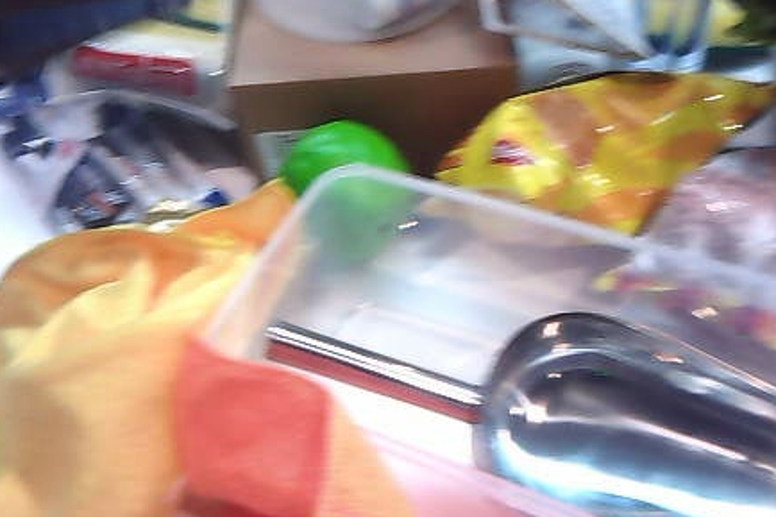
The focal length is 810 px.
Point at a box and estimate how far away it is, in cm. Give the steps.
Position in the image: (428, 84)
Opposite edges: (229, 87), (517, 89)
Size in pixels = √((517 − 229)² + (89 − 87)²) = 288 px
Real size ≈ 17.1 cm
Distance = focal length × real size ÷ size in pixels = 810 × 17.1 ÷ 288 = 48.1 cm
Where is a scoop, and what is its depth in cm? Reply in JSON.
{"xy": [614, 419], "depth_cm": 38.2}
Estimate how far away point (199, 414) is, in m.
0.341
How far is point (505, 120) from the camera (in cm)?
44.8
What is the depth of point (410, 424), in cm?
36.7
